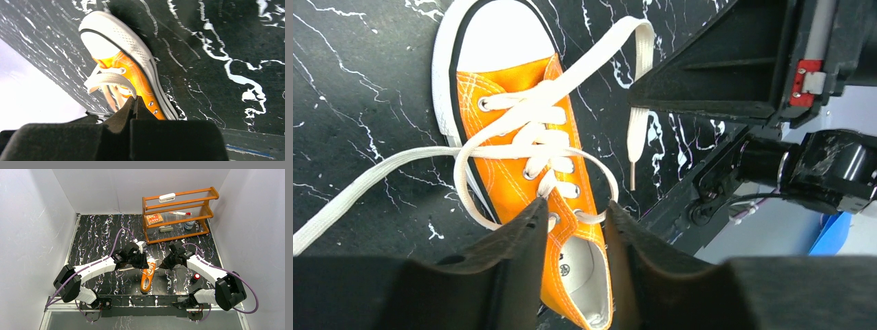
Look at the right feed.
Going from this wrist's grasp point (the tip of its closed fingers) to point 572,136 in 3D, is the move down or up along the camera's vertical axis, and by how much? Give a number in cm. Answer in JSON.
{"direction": "up", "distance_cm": 3.9}

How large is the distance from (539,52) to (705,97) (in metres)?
0.101

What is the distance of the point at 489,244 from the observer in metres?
0.088

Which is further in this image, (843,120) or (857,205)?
(843,120)

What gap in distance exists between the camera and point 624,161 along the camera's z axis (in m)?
0.300

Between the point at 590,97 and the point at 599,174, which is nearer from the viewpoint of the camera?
the point at 590,97

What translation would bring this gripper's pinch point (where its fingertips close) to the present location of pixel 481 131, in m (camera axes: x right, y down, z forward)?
(-0.054, -0.038, 0.021)

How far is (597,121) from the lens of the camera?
272 mm

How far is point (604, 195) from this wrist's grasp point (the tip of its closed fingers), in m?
0.152

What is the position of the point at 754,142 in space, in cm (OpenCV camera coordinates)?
(23.0, -3.3, 38.9)

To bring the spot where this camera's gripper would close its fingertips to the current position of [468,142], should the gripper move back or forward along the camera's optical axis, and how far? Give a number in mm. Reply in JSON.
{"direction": "forward", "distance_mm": 23}

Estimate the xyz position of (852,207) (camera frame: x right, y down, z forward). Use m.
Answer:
(0.281, 0.040, 0.302)

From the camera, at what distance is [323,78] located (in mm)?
162

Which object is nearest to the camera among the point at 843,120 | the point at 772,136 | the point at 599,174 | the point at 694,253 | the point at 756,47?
the point at 756,47

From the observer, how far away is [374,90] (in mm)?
177

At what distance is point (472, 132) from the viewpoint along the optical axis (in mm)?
182

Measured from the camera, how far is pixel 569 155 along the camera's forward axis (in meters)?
0.193

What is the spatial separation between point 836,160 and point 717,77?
0.241 m

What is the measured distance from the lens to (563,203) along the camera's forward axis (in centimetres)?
19.0

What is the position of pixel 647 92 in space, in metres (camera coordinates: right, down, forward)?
(0.041, -0.046, 0.179)

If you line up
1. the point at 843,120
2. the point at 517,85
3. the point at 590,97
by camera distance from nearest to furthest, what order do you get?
1. the point at 517,85
2. the point at 590,97
3. the point at 843,120

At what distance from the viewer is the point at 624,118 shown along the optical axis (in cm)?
28.8

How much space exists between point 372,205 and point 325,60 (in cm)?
8.8

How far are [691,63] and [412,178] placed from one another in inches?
7.47

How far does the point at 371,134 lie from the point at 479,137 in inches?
2.79

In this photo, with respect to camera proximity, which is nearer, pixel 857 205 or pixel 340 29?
pixel 340 29

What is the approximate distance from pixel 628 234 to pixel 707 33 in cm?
12.8
